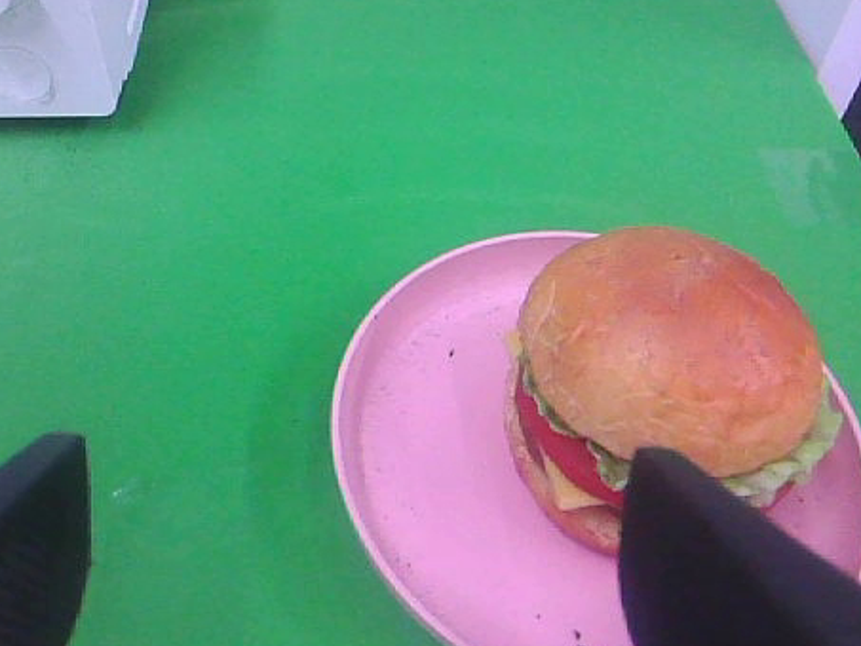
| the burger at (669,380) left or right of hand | right |
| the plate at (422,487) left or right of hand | right |
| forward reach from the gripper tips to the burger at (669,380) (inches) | 6 |
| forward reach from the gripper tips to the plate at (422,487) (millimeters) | 226 |
